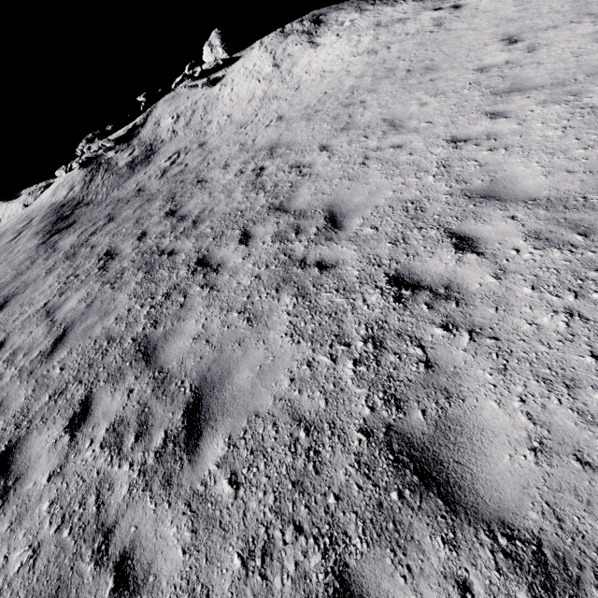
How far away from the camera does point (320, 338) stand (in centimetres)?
379

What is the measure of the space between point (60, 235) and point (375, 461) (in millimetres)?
14026

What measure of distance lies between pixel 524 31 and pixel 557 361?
11.5 m

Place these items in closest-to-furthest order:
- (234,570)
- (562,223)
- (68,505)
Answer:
(234,570), (68,505), (562,223)

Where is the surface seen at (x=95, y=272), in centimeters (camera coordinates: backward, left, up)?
(-776, 527, 69)

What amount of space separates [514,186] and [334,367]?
398 centimetres

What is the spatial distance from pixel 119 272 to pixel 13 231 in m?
12.9

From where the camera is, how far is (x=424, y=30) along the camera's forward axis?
13.3 meters

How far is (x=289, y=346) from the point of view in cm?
385

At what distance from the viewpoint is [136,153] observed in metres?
17.5

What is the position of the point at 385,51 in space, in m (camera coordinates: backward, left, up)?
(-13.53, -3.91, 11.18)

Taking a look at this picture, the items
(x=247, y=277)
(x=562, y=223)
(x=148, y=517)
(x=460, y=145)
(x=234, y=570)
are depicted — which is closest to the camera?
(x=234, y=570)

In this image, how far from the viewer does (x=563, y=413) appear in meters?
2.41

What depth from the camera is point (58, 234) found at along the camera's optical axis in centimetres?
1188

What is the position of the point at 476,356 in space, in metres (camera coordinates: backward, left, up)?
(-2.97, -1.76, -0.57)

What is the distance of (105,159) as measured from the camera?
18.6 metres

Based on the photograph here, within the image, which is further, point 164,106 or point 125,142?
point 164,106

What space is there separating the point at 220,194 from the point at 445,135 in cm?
608

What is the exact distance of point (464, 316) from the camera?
3.32 metres

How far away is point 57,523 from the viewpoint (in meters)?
3.13

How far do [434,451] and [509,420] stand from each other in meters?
0.67

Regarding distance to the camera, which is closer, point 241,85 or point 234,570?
point 234,570

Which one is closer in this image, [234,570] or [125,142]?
[234,570]
